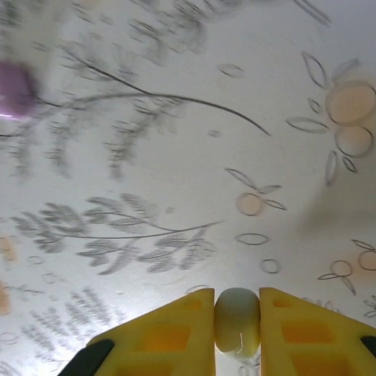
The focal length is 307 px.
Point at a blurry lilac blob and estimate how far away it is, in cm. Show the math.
Location: (7, 88)
Endpoints: (9, 61), (9, 117)
Apparent size = 117 − 61 = 56 px
Physical size ≈ 2.1 cm
Depth = focal length × physical size / apparent size = 307 × 2.1 / 56 = 11.5 cm
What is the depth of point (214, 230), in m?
0.108
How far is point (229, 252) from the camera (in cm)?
10.9
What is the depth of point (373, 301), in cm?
9.5
